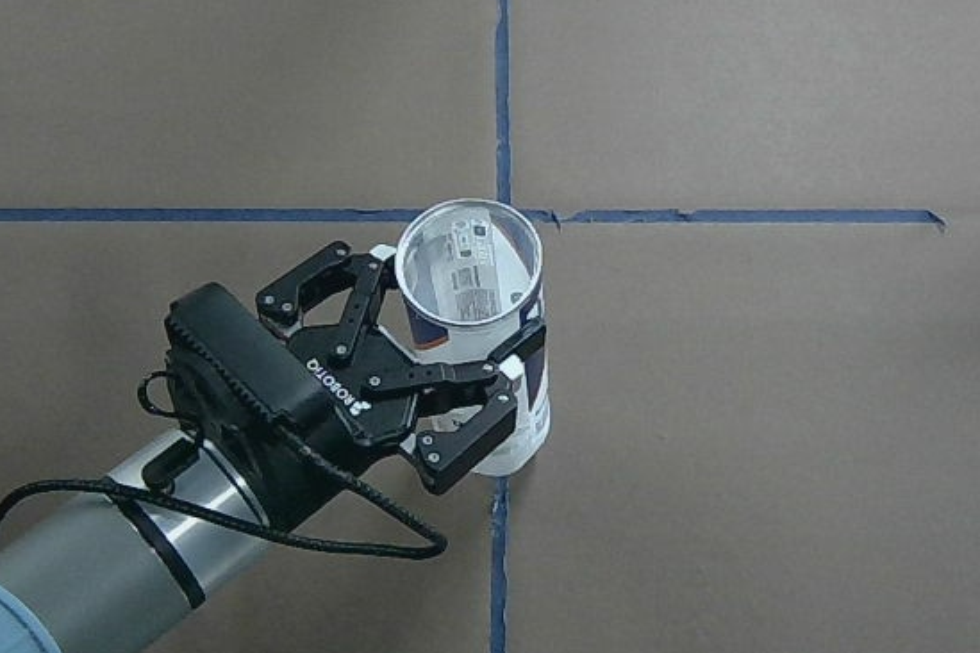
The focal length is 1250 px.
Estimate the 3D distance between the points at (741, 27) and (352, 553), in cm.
49.4
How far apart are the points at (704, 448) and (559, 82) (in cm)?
30.2
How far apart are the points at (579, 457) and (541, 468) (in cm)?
2.6
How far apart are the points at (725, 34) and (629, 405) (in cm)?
30.8
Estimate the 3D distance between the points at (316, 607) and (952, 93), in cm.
59.5
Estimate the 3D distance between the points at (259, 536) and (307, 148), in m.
0.417
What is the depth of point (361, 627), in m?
0.793
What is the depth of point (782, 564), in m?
0.812
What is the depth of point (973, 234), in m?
0.895
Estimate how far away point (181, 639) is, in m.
0.790
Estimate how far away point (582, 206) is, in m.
0.898
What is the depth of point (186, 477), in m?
0.563
